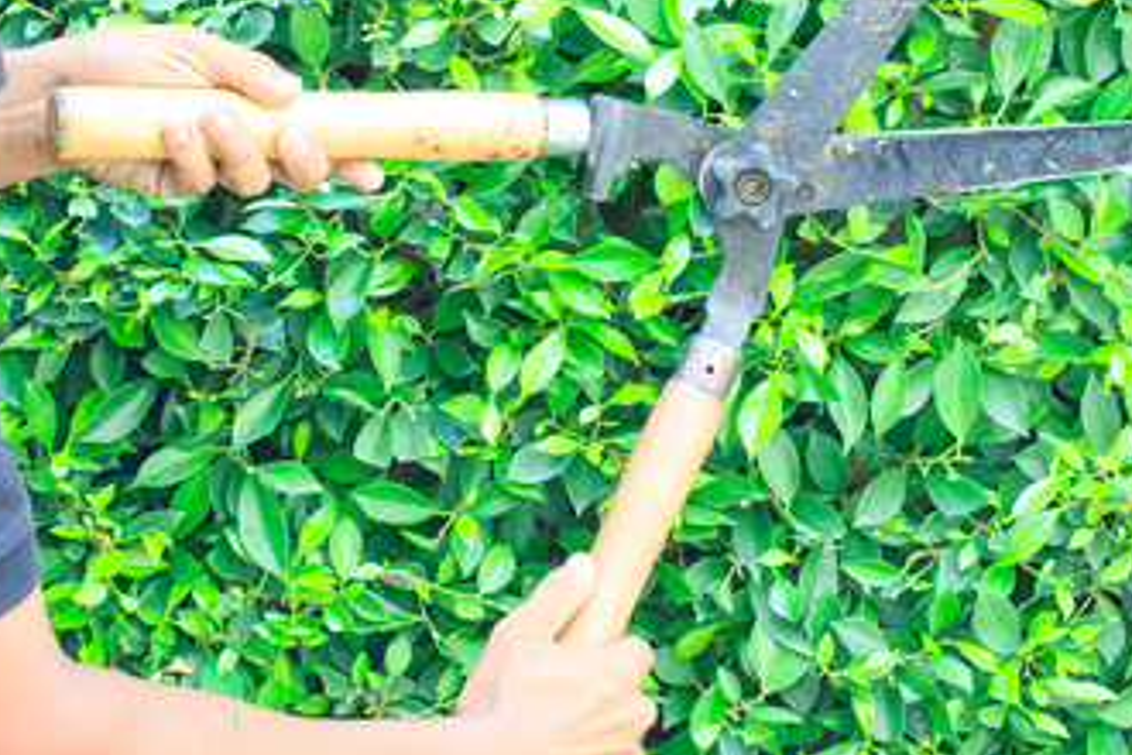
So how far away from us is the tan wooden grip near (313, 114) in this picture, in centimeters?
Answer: 56.6 cm
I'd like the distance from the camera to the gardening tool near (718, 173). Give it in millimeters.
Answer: 589 mm
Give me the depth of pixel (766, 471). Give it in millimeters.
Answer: 653 mm
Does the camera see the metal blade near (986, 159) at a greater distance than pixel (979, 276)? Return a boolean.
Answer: false
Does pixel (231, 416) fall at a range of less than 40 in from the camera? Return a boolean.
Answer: true
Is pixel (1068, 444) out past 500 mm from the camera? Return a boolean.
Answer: true
